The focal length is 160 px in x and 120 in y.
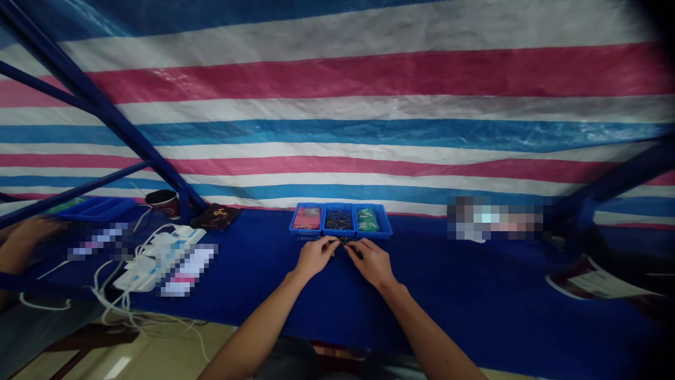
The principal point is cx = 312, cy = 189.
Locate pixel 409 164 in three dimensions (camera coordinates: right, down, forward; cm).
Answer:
(25.5, -8.6, 43.5)

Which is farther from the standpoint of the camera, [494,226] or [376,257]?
[494,226]

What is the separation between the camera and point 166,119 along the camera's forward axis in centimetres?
41.7

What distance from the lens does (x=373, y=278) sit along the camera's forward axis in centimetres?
35.2

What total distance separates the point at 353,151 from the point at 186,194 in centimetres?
61.1

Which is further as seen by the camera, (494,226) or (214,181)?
(214,181)

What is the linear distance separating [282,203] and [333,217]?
0.642 ft

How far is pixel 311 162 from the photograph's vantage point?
0.503m

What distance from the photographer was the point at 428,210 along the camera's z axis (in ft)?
1.778

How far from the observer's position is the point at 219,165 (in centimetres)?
50.6

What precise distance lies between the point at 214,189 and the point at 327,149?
0.446 meters

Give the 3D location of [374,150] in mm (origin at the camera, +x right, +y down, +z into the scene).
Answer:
(162, -133, 429)

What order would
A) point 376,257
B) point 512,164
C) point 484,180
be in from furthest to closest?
point 484,180 → point 512,164 → point 376,257

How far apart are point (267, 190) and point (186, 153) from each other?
273mm

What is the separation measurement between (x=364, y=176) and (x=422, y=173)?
0.156 metres

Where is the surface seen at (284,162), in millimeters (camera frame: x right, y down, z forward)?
(-85, -111, 508)

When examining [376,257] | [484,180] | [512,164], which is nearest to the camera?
[376,257]

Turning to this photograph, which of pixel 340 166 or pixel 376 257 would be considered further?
pixel 340 166

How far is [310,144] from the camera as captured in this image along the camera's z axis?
0.459 metres

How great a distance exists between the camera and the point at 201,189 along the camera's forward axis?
609 mm

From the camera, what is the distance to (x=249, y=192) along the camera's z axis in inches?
23.10

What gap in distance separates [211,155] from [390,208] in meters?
0.618

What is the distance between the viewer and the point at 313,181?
546 millimetres
